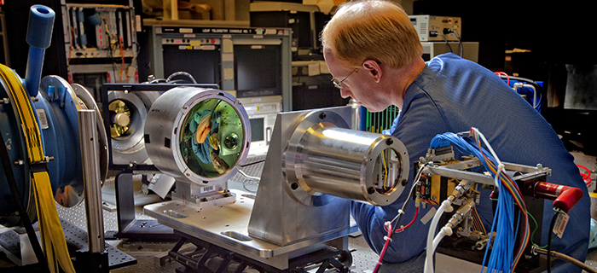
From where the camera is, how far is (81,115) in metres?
1.48

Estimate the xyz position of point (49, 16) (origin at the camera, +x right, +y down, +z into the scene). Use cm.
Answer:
(-75, -36, 149)

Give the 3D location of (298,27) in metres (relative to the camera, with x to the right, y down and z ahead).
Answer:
(0.00, -1.06, 4.81)

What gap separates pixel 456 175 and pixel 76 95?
5.08 ft

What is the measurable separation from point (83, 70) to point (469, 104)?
3.38m

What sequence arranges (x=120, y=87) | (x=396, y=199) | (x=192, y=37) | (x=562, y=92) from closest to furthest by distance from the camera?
(x=396, y=199), (x=120, y=87), (x=192, y=37), (x=562, y=92)

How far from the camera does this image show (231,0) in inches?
189

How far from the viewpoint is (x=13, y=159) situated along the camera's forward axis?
1.66 m

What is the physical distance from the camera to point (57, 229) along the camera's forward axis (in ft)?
5.02

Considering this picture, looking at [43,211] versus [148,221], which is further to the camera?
[148,221]

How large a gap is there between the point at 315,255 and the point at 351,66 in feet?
1.63

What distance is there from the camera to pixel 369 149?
3.34 ft

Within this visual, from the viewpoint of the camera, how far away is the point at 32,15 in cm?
147

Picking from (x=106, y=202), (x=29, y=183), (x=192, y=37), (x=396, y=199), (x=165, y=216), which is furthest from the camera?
(x=192, y=37)

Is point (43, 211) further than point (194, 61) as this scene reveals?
No

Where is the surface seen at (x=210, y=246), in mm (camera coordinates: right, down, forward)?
(-244, 305, 1355)

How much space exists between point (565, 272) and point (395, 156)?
0.42 meters

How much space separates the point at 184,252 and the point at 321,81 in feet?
11.8

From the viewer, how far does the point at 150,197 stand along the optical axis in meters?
2.81

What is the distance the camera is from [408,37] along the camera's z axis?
117 cm

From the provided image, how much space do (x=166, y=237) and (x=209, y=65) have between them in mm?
2351

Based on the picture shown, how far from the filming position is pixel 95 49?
379cm

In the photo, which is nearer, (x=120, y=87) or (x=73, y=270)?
(x=73, y=270)
